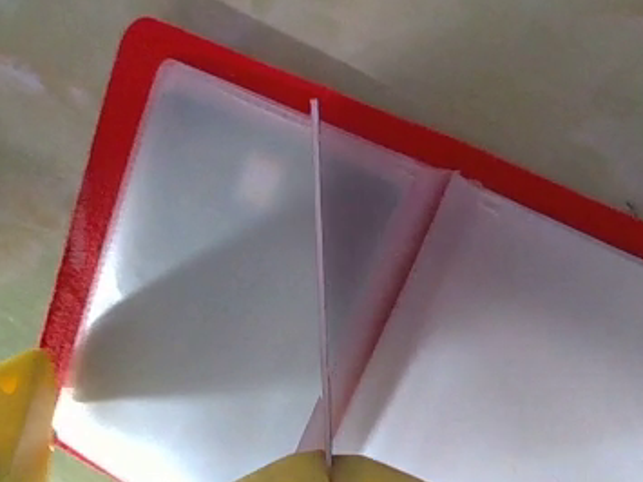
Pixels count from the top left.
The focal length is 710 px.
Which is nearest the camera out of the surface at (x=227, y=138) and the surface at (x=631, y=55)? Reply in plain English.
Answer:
The surface at (x=631, y=55) is in front.
